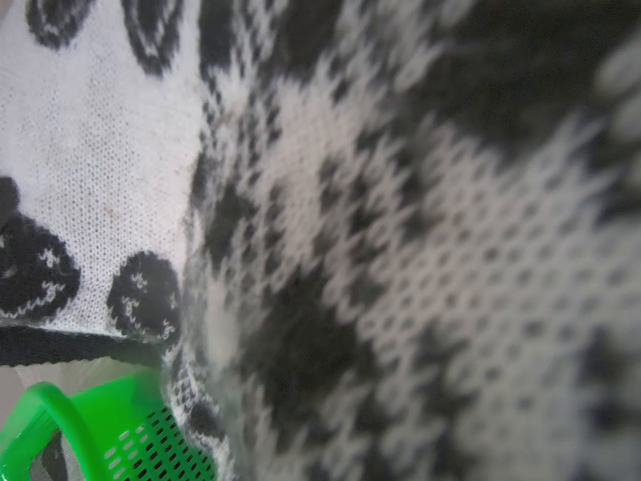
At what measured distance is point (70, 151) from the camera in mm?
127

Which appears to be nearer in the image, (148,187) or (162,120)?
(162,120)

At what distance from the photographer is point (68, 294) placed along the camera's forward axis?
0.140 m

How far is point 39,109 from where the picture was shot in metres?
0.126

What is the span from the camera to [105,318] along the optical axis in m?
0.145

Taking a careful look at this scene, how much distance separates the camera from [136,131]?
0.402ft

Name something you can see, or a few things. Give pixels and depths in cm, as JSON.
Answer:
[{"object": "basket", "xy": [63, 426], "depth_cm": 16.7}]

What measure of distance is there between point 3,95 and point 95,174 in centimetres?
5.7

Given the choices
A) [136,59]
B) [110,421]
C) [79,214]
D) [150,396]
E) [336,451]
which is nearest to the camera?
[336,451]

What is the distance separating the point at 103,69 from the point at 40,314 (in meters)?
0.128

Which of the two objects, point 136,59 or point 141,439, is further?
point 141,439

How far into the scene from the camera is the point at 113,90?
0.395ft

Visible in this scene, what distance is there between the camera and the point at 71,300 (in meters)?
0.141

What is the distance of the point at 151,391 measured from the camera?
222 millimetres

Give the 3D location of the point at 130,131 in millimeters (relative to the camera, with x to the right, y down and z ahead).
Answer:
(-91, -49, 123)

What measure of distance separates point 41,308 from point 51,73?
0.115 m

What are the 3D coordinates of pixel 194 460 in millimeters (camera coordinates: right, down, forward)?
(-105, 170, 212)
